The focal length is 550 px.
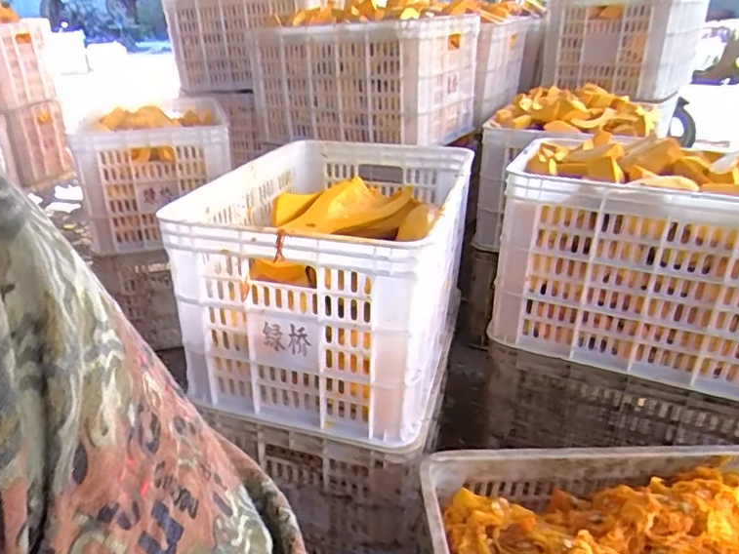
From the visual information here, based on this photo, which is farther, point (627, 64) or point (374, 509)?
point (627, 64)

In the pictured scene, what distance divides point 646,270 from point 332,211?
19.05 inches

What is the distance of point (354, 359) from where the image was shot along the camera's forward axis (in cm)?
69.5

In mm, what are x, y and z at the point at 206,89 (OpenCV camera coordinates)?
(-524, -602, 1724)

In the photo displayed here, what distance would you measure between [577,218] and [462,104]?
25.85 inches

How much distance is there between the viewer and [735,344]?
30.68 inches

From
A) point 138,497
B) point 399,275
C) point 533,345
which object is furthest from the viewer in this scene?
point 533,345

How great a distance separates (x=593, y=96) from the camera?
4.315 ft

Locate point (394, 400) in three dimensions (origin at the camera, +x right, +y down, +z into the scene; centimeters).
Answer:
(3.1, 15.6, 69.8)

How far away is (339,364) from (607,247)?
413 mm

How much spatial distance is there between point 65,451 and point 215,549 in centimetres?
8.1

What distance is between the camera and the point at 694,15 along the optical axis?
1398 mm

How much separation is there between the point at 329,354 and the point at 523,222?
1.201 feet

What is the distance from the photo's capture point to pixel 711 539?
1.864 ft

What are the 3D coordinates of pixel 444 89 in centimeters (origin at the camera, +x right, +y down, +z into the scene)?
(16.8, -42.7, 126.6)

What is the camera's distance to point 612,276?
810 millimetres

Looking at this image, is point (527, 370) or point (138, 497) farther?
point (527, 370)

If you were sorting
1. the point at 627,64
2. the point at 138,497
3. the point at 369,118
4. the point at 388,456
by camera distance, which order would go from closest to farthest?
the point at 138,497
the point at 388,456
the point at 369,118
the point at 627,64

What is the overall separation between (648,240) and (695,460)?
0.947 feet

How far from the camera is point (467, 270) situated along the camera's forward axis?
1404 mm

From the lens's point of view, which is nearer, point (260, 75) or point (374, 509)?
point (374, 509)

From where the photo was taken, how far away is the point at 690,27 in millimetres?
1400

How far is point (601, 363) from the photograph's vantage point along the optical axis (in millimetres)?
866
